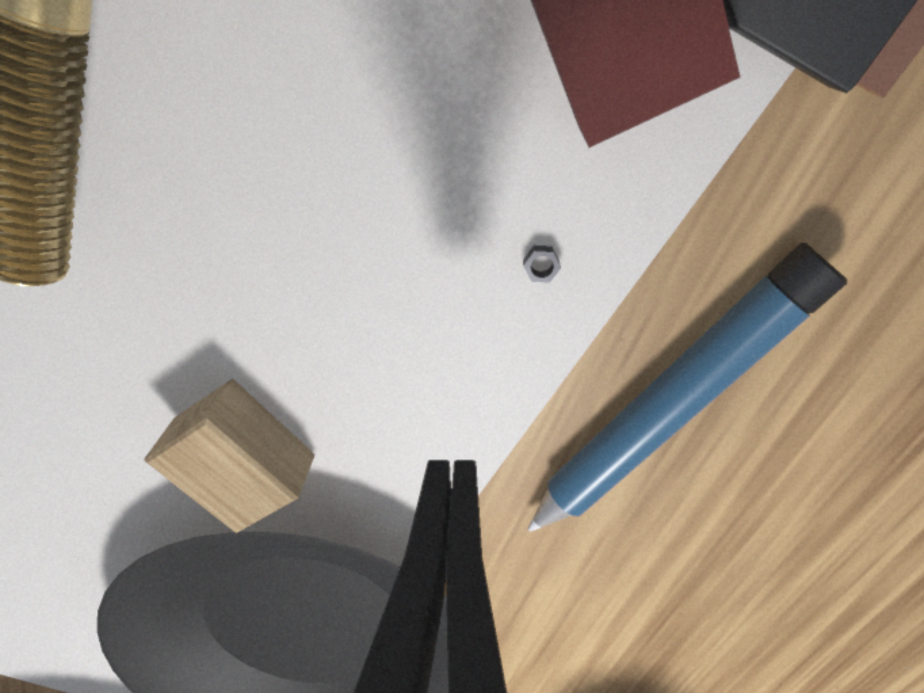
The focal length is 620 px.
Query: What's the approach distance from the fingertips to the nut? Measure in mm. Format: JSON
Result: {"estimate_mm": 60}
Query: How much do the fingers need to go left or right to get in line with the marker? Measure in mm. Format: JSON Use signs: + is right.
Result: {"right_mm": 71}
Query: What's the horizontal offset of the plate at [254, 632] from the tool tip in this view? Measure in mm. Format: JSON Use signs: + is right.
Result: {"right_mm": -98}
